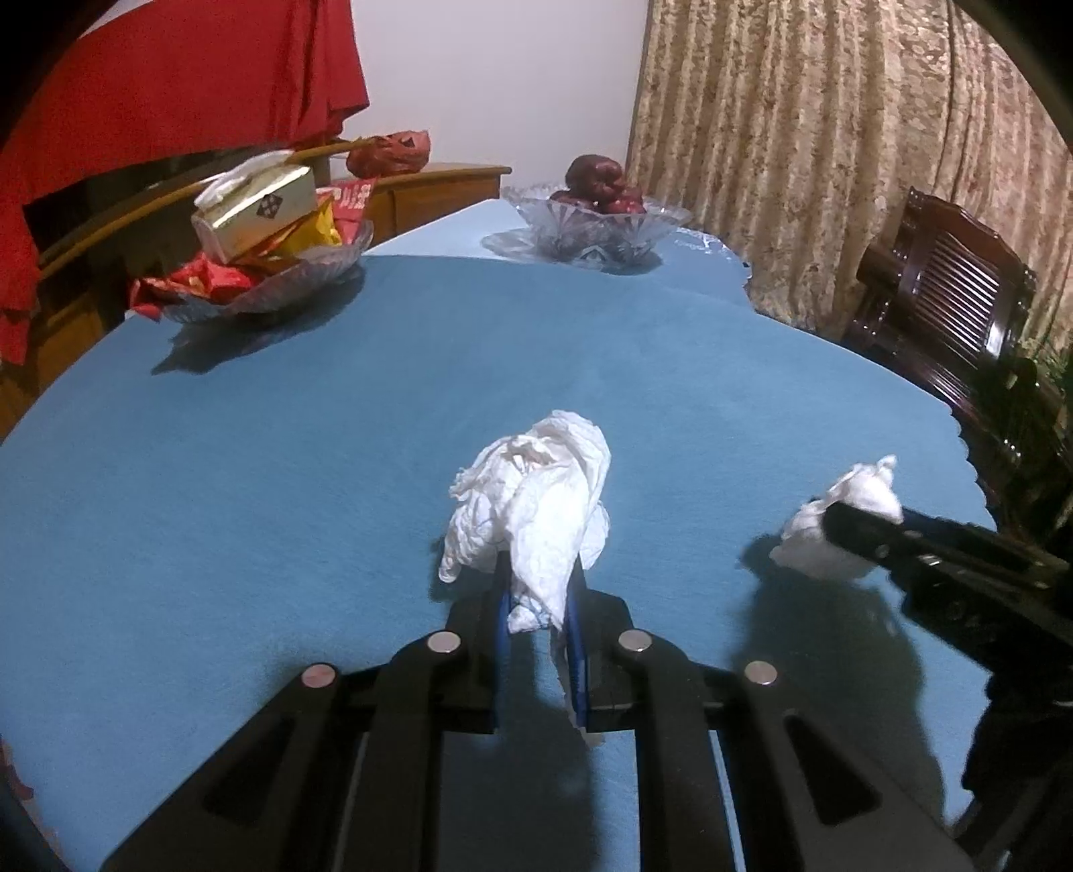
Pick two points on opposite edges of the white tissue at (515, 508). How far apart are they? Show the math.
Actual size ≈ 5.3 cm
Edges: (456, 476), (599, 553)
Apparent size = sqrt((599 - 456)^2 + (553 - 476)^2) = 162 px
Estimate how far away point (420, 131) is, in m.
0.941
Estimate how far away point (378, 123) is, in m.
1.024
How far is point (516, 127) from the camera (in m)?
1.405
